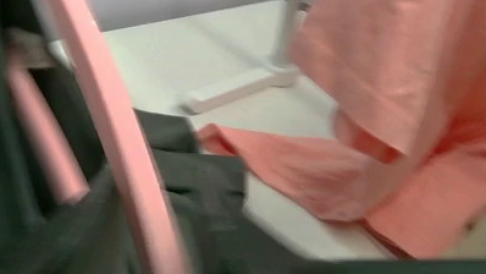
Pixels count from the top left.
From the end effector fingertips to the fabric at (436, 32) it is 0.26m.
